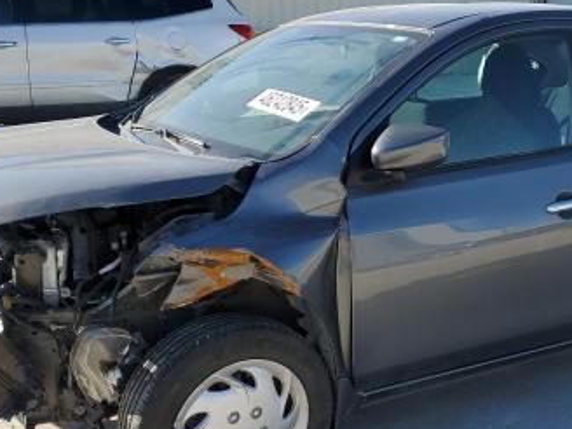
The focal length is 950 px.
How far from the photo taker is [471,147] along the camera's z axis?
12.0 ft

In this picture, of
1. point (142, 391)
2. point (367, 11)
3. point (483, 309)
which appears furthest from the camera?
point (367, 11)

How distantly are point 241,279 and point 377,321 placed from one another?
542 millimetres

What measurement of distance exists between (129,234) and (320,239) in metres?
0.66

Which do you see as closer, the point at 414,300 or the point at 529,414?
the point at 414,300

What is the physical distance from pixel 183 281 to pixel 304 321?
1.52 feet

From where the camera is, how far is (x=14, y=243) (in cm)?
335

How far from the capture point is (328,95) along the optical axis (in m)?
3.63

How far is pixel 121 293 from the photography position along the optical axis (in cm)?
317

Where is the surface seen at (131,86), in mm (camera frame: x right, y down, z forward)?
(-1505, -1255, 9528)

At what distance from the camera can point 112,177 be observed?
3.14 m

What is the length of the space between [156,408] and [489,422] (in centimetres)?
161

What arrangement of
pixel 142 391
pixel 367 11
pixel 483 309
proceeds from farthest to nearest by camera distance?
pixel 367 11 > pixel 483 309 > pixel 142 391

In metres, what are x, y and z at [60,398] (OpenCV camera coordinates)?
(-0.76, 0.62, 3.23)

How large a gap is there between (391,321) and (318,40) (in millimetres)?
1360

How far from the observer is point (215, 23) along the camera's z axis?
9994 mm

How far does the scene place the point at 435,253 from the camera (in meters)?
3.44

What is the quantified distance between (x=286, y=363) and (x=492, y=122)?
1316 millimetres

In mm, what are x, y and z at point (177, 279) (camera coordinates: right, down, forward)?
(-354, 215, 3133)

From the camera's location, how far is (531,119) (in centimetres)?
383

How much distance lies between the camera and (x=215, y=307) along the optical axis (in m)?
3.31

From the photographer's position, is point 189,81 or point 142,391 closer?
point 142,391

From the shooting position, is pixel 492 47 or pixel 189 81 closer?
pixel 492 47
